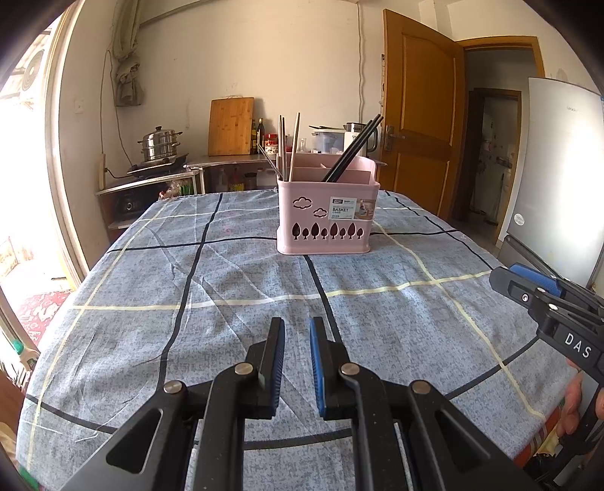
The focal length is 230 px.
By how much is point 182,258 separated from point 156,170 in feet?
3.720

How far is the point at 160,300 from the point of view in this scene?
0.243 m

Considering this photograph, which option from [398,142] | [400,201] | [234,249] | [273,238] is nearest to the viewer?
[234,249]

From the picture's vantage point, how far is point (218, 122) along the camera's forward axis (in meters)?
1.338

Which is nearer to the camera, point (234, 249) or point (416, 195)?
point (234, 249)

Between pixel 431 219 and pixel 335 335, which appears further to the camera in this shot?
pixel 431 219

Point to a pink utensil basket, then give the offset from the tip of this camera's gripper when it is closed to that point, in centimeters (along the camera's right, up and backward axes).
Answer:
(327,219), offset (4.0, 9.9, -19.7)

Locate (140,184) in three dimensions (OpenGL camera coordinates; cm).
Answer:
(-92.8, 46.6, -106.1)

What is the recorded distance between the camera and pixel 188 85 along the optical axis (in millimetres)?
1164

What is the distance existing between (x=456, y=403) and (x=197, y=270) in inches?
13.24

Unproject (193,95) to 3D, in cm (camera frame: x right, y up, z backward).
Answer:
(-77.0, 122.4, -121.6)

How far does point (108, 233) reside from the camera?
3.820ft

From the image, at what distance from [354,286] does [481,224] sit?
3716 millimetres

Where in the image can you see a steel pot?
(159, 145)

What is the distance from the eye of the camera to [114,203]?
3.803 ft

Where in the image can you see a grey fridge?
(559, 178)

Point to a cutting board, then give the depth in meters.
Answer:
(230,127), 1.363 meters

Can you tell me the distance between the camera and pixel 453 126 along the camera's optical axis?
1271 millimetres

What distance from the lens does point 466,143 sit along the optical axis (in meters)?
2.091

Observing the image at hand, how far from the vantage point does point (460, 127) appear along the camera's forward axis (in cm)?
127.2

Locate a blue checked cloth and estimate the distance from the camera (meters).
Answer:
(234, 287), 0.269 meters

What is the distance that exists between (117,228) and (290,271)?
1492mm
